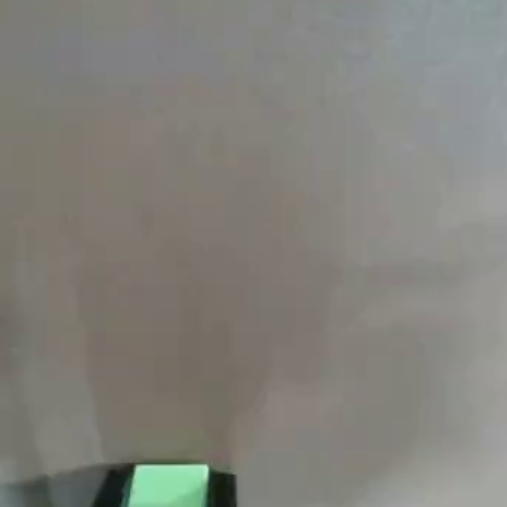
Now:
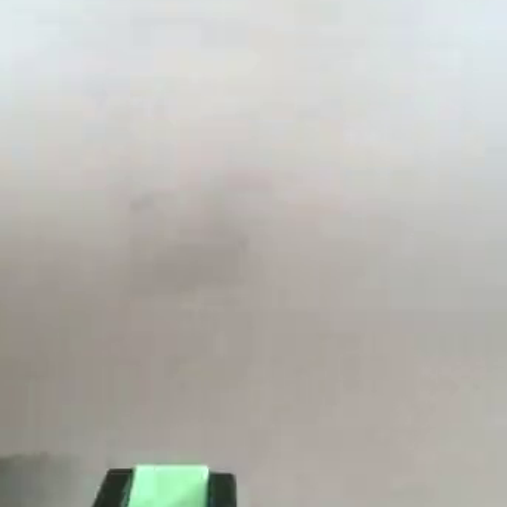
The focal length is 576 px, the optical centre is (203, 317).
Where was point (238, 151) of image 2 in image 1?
out of view
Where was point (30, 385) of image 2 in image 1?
out of view
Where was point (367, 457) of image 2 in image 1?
out of view
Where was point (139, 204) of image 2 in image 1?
out of view
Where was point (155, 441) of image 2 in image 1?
out of view
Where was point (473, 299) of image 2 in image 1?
out of view
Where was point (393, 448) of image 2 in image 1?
out of view
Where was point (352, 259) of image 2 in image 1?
out of view
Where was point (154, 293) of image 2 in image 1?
out of view
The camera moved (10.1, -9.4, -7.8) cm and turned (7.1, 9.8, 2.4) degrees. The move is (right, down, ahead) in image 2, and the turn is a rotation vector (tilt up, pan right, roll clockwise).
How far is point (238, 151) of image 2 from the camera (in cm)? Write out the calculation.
Same point in image 1: out of view, so can't triangulate
Estimated depth ≈ 19.6 cm
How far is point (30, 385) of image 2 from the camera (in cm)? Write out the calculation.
Same point in image 1: out of view, so can't triangulate
Estimated depth ≈ 20.3 cm
